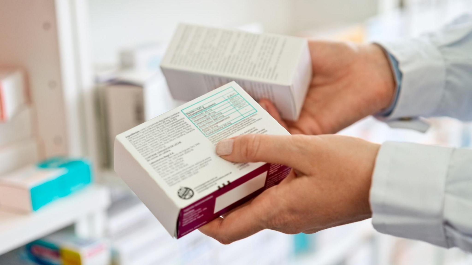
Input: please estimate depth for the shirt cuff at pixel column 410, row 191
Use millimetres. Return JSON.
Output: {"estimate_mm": 553}
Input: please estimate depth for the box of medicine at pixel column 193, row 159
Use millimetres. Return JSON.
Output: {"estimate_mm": 550}
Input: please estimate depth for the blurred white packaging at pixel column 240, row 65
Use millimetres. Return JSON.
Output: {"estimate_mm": 661}
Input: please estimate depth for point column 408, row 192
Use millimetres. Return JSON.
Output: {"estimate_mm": 553}
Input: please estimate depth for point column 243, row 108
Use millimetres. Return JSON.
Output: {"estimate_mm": 591}
